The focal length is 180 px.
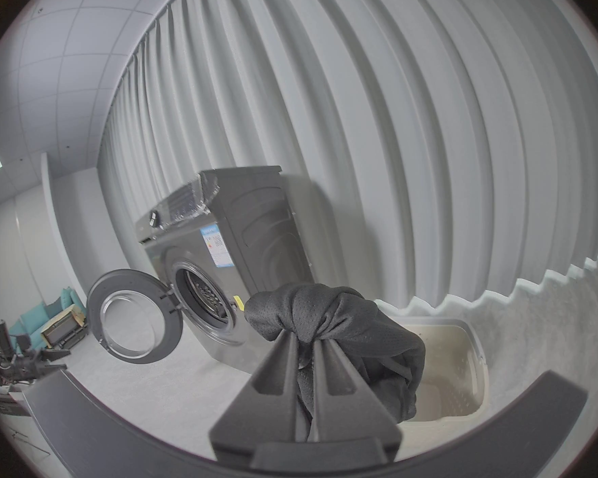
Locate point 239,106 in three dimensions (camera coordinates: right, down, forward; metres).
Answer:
(-0.318, -0.706, 0.770)

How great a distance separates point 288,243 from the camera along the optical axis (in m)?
0.673

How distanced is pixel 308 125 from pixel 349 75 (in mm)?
264

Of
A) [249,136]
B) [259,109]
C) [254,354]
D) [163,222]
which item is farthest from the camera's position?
[249,136]

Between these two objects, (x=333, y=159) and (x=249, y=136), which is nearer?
(x=333, y=159)

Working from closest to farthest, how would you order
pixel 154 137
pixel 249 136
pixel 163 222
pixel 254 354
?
pixel 163 222 < pixel 254 354 < pixel 249 136 < pixel 154 137

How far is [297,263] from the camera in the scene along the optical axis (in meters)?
0.715

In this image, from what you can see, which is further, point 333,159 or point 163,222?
point 333,159

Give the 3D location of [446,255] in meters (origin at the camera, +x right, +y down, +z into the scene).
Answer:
(0.643, 0.077, 0.632)

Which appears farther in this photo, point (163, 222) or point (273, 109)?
point (273, 109)

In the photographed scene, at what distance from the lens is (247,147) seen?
0.839 metres

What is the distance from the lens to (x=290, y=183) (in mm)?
810

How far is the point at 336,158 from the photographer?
0.703 meters

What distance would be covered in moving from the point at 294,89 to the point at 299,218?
0.592m

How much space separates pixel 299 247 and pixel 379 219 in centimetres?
37.6

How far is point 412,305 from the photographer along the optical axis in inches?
31.33

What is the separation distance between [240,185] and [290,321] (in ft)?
1.547

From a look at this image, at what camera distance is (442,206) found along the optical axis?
568 millimetres

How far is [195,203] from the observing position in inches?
15.28

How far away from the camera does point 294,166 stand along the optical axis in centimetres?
80.0

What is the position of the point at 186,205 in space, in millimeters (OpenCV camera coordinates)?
(-290, -86, 406)

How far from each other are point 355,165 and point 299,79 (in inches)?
17.75

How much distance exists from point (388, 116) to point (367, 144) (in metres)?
0.142
